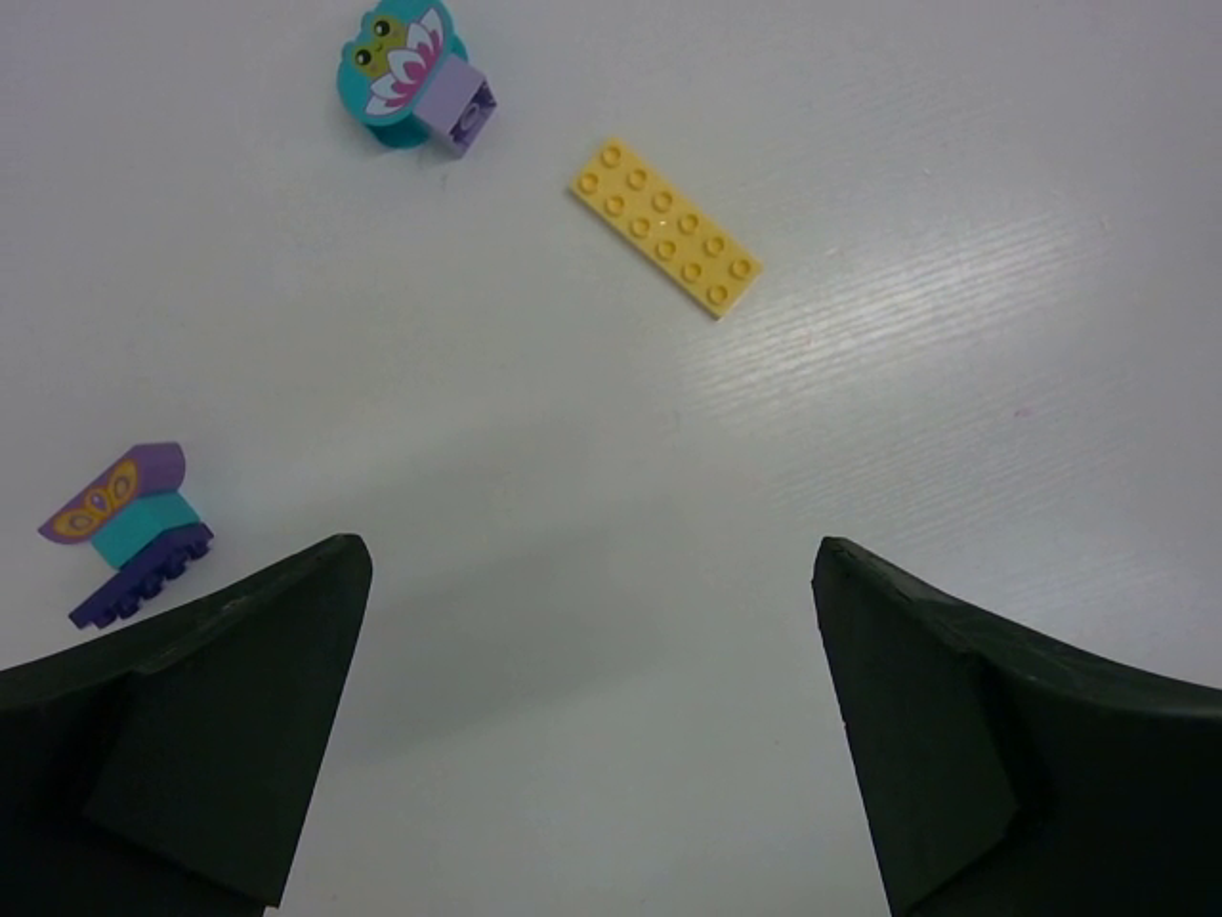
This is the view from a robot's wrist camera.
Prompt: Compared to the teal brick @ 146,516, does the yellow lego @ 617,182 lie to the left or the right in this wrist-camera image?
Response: right

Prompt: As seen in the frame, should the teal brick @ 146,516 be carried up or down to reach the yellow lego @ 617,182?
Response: up

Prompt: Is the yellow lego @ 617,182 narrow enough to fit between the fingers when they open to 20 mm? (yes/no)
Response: no

